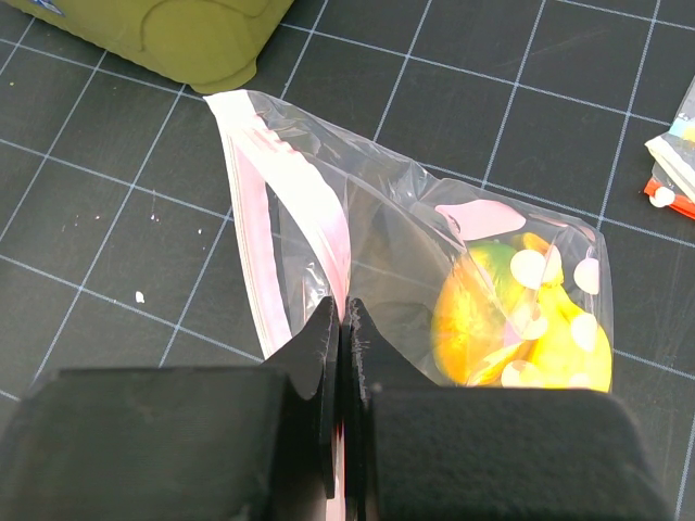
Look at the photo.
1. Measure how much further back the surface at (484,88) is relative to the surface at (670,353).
6.9 cm
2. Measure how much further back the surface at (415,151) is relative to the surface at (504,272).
8.9 cm
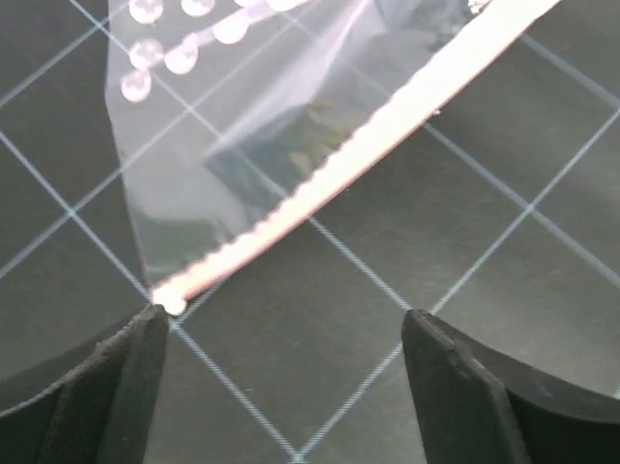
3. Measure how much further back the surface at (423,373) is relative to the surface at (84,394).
4.1 cm
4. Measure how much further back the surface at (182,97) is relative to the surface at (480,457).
26.4 cm
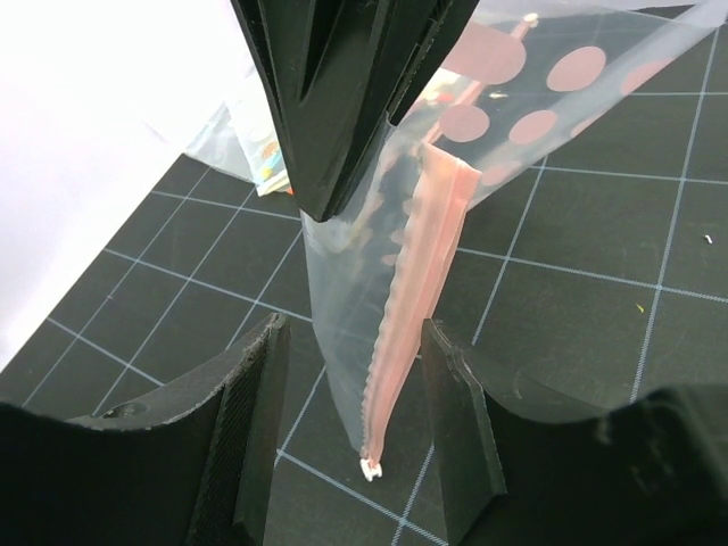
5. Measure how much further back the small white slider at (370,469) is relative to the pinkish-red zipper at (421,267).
16.4 cm
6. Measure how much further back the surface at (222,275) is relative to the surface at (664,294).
17.2 cm
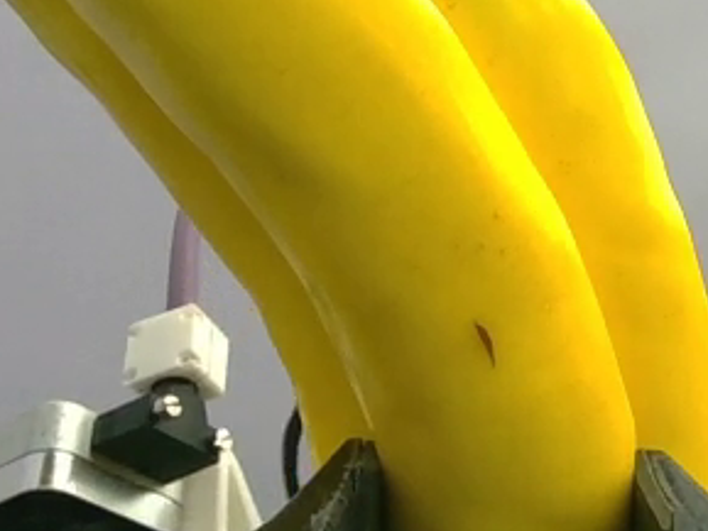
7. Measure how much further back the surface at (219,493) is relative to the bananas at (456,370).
11.5 cm
